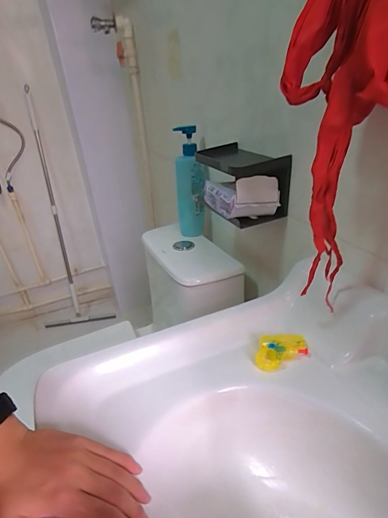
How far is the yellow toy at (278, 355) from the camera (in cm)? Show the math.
Edge pixels: (255, 353), (309, 353)
Physical size ≈ 7.7 cm
Apparent size = 309 − 255 = 54 px
Focal length ≈ 330 px
Distance = focal length × physical size ÷ apparent size = 330 × 7.7 ÷ 54 = 47.1 cm
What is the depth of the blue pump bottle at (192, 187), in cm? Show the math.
Edge pixels: (189, 125), (194, 236)
Physical size ≈ 28.8 cm
Apparent size = √((194 − 189)² + (236 − 125)²) = 111 px
Distance = focal length × physical size ÷ apparent size = 330 × 28.8 ÷ 111 = 85.6 cm
